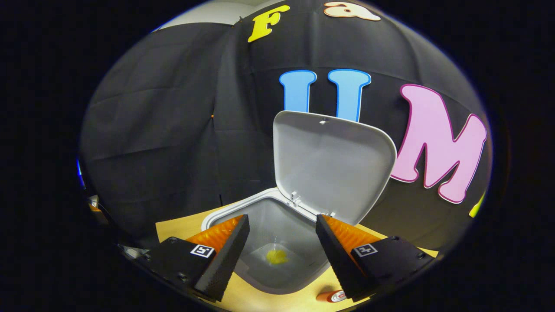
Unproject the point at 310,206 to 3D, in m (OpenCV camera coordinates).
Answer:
(0.057, 0.097, 0.237)

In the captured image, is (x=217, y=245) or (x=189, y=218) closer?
(x=217, y=245)

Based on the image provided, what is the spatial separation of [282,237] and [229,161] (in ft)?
1.72

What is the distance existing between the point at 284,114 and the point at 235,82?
16.86 inches

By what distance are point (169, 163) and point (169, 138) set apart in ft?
0.59

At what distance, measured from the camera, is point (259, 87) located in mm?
454

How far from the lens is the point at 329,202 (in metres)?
0.20

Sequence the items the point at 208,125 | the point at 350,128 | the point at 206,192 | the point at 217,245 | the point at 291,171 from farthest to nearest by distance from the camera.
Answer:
the point at 206,192 > the point at 208,125 > the point at 291,171 > the point at 350,128 > the point at 217,245

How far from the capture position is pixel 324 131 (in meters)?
0.17

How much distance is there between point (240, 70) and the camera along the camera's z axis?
42.2 centimetres

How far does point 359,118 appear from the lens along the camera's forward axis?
0.33 metres

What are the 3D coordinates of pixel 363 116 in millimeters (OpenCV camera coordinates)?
(239, -141, 321)

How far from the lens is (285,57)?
35.8cm

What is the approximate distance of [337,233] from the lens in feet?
0.32

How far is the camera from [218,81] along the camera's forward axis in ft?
1.52

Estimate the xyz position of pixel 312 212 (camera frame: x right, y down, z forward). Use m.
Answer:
(0.059, 0.107, 0.225)

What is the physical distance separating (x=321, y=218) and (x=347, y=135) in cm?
11.1

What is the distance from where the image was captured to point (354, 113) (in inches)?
13.18

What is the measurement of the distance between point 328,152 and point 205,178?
32.45 inches

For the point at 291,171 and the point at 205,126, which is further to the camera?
the point at 205,126

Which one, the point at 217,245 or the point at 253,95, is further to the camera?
the point at 253,95

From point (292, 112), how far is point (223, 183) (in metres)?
0.77

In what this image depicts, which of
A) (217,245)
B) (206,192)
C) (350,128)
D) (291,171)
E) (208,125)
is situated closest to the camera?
(217,245)
